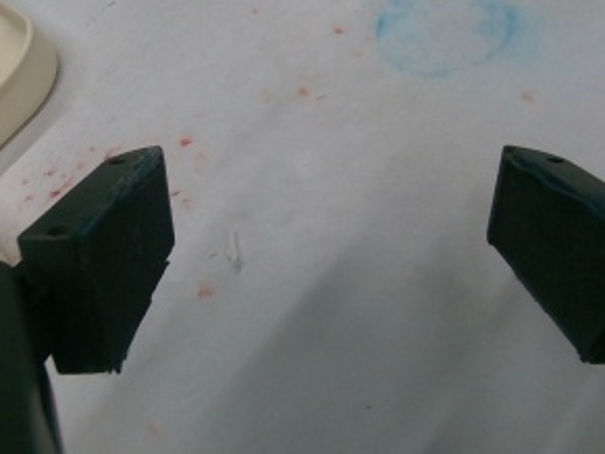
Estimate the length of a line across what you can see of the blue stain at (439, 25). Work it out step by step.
Real span ~ 4.5 cm
Edge pixels: (379, 46), (509, 3)
Apparent span = sqrt((509 - 379)**2 + (46 - 3)**2) = 137 px
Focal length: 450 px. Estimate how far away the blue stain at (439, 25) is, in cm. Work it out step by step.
Depth = focal length * real span / apparent span = 450 * 4.5 / 137 = 14.8 cm
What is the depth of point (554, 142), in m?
0.123
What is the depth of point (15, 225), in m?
0.168
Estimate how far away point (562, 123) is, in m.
0.125
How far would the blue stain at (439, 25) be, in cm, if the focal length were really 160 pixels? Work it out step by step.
Depth = focal length * real span / apparent span = 160 * 4.5 / 137 = 5.3 cm
